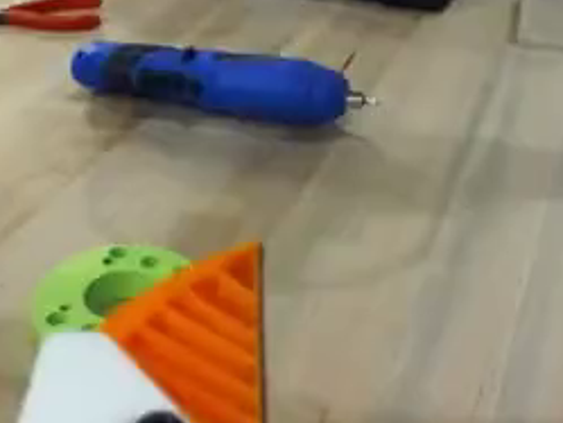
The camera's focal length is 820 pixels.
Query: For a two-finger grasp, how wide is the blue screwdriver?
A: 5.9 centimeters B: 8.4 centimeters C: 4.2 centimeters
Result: C: 4.2 centimeters
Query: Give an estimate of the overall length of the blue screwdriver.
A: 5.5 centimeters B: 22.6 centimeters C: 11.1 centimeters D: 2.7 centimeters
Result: B: 22.6 centimeters
